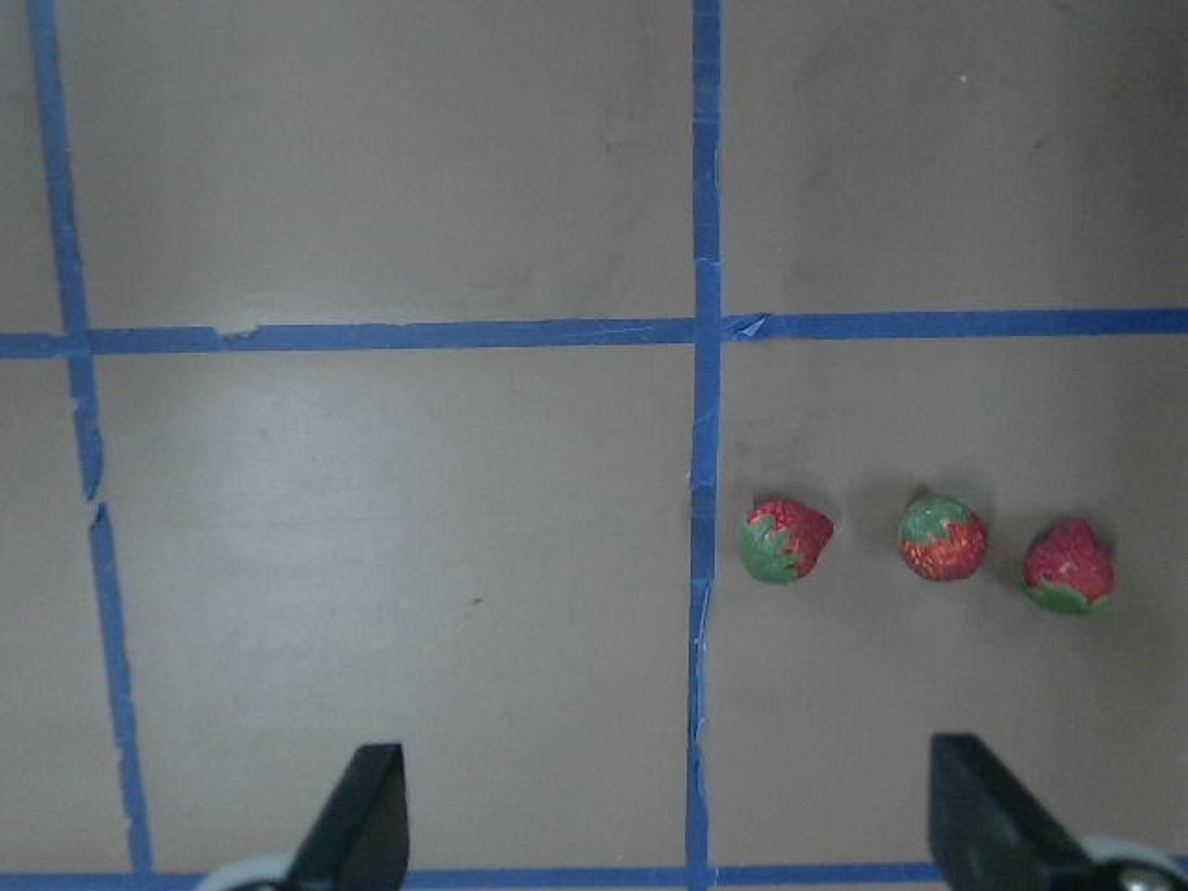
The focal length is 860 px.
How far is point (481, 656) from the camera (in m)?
0.36
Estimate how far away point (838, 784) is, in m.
0.37
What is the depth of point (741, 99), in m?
0.31
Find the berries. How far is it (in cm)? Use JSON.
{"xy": [943, 539], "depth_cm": 31.9}
